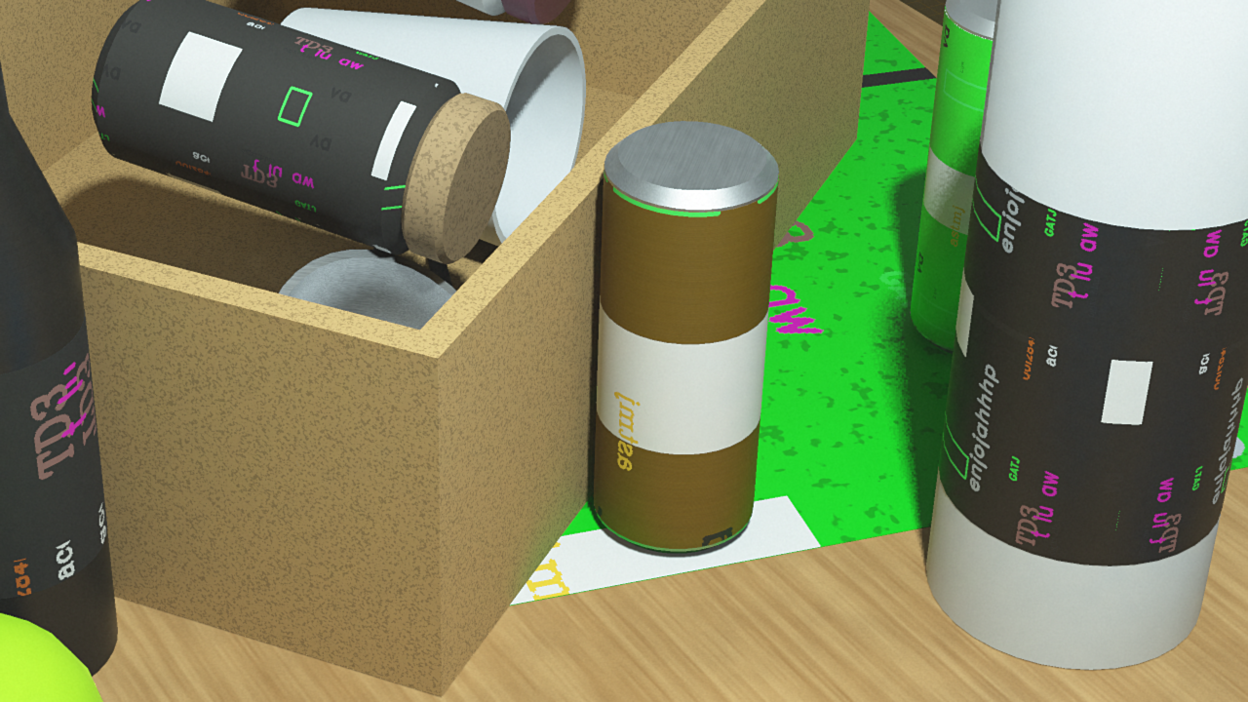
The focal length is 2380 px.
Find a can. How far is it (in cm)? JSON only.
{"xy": [682, 333], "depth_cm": 72.4}
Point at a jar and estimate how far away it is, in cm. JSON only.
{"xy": [301, 127], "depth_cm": 77.5}
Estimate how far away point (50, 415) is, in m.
0.659
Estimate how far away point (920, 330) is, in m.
0.884
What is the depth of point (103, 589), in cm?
70.9
